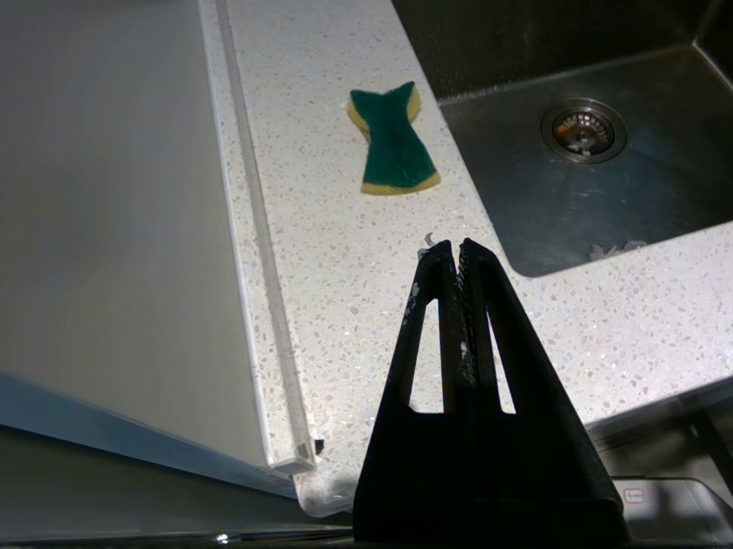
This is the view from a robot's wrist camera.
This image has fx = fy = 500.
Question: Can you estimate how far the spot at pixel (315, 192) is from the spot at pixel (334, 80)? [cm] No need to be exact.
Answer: Looks like 11 cm.

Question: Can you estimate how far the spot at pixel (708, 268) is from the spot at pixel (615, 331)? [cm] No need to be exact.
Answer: Looks like 8 cm.

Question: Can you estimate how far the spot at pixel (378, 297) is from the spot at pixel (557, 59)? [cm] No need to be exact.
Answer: Looks like 54 cm.

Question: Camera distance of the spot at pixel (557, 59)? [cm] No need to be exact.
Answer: 67 cm or so.

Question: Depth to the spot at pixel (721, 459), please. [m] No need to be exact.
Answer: The camera is 0.87 m from the spot at pixel (721, 459).

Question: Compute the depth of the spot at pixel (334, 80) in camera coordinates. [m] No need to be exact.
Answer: Roughly 0.40 m from the viewpoint.

